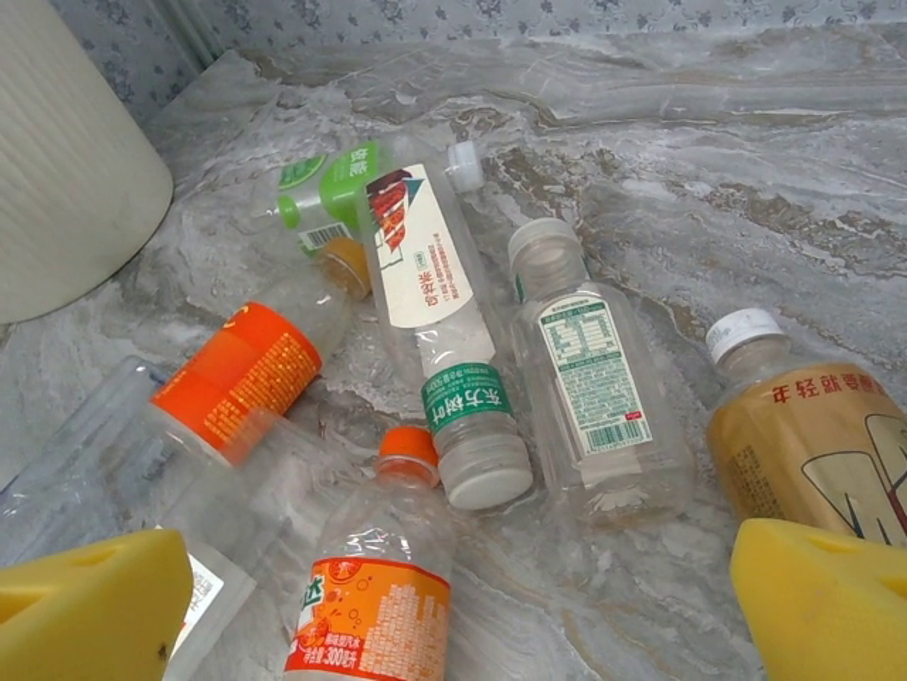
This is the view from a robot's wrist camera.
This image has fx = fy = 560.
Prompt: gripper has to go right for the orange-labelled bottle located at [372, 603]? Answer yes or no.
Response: no

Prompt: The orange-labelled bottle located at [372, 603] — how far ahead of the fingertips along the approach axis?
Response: around 2.9 inches

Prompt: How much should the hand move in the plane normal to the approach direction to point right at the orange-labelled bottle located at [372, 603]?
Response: left by 1.2 inches / down by 4.0 inches

